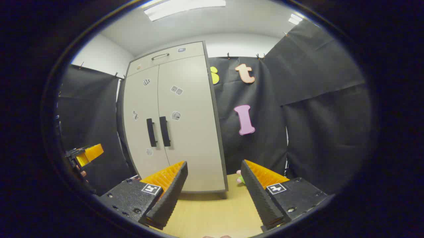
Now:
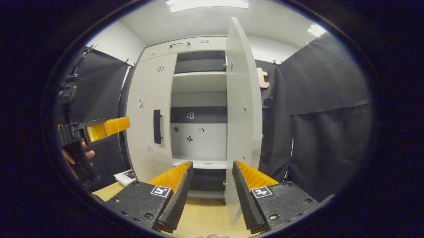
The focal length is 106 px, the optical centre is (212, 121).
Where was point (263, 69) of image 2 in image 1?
[246, 65]
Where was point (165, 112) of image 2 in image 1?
[156, 120]
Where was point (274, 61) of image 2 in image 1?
[257, 55]
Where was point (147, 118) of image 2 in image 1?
[142, 126]
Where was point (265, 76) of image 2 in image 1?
[249, 72]
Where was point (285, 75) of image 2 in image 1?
[270, 68]
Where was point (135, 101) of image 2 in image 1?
[130, 113]
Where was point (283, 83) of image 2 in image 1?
[268, 76]
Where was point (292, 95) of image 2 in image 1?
[279, 86]
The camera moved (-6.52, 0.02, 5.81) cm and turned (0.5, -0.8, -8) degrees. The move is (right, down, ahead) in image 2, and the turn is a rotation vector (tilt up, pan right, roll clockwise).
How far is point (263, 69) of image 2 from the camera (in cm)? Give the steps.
Same point in image 1: (246, 65)
Lens distortion: too large to triangulate
Depth ≈ 99.8 cm
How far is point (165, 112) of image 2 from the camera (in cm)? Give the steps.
Same point in image 1: (156, 120)
Lens distortion: too large to triangulate
Depth ≈ 40.2 cm
